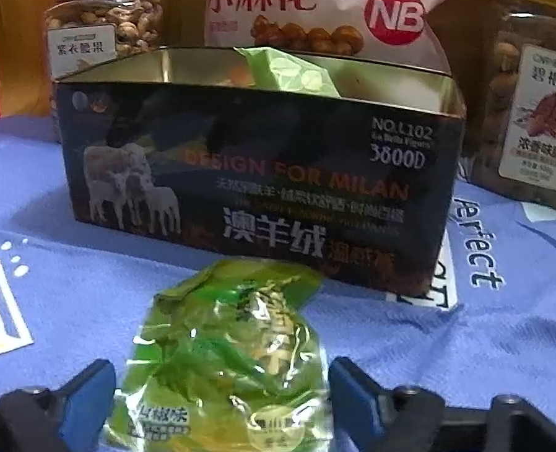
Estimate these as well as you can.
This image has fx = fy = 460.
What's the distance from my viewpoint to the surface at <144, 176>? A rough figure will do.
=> 222mm
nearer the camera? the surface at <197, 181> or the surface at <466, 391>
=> the surface at <466, 391>
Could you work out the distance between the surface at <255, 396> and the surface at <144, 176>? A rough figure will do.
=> 128mm
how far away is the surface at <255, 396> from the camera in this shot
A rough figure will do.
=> 142mm
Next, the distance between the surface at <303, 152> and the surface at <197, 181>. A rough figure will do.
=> 54mm
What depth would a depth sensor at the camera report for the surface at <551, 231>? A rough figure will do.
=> 255mm
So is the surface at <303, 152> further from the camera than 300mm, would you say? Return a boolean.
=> false
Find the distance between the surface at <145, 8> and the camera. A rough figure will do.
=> 350mm
